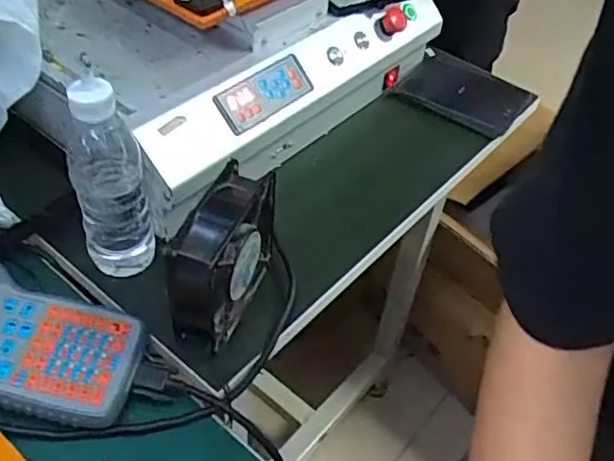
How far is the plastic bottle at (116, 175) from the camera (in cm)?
50.8
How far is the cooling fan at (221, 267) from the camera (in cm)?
51.6
